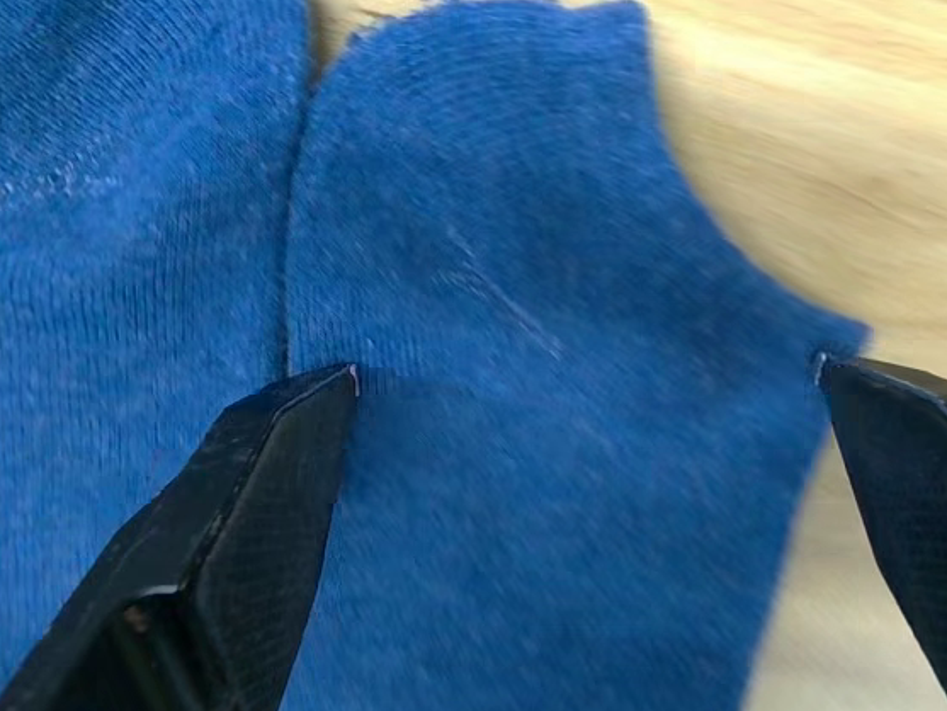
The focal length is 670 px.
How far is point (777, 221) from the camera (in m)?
0.108
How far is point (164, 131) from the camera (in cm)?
9.3
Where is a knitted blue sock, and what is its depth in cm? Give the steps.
Position in the image: (590, 424)
Opposite edges: (291, 358), (813, 366)
Span in pixels = √((813 − 291)² + (366 − 358)²) = 522 px
Actual span ≈ 8.1 cm
Distance = focal length × actual span ÷ span in pixels = 670 × 8.1 ÷ 522 = 10.4 cm
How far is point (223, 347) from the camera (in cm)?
9.7
